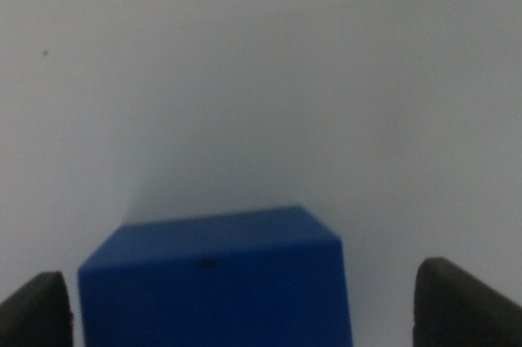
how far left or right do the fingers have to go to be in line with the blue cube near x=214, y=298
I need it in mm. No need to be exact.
left by 7 mm
